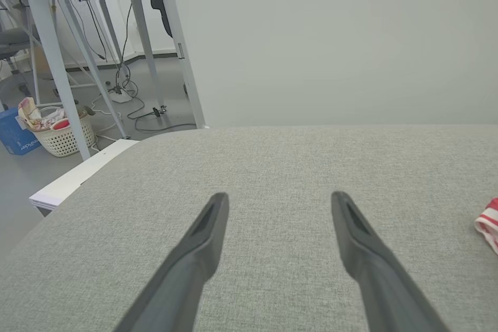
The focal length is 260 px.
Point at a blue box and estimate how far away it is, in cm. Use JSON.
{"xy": [17, 139], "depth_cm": 126.6}
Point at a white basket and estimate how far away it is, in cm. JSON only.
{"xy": [58, 141], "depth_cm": 119.6}
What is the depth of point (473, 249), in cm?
20.0
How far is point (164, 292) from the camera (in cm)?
6.3
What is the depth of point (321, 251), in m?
0.214
